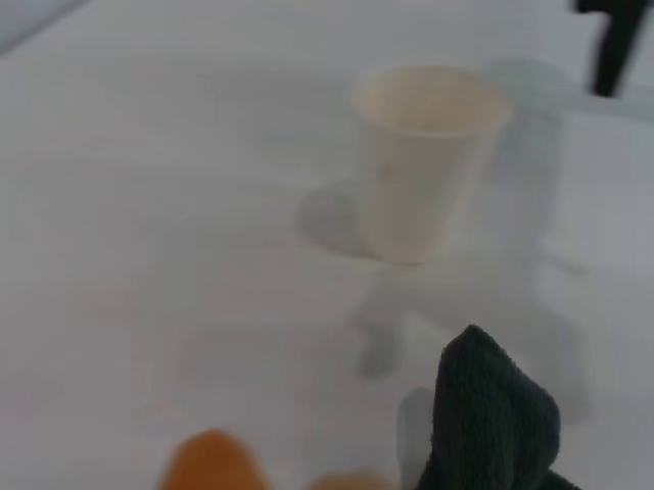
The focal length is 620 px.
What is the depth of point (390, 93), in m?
0.31
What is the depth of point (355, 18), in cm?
56.6
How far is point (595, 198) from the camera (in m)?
0.37
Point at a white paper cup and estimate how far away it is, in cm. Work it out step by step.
Location: (432, 119)
Endpoints: (431, 67), (436, 252)
Size in pixels = √((436 - 431)² + (252 - 67)²) = 185 px
Actual size ≈ 9.3 cm
Depth = focal length · actual size / size in pixels = 620 · 9.3 / 185 = 31.2 cm
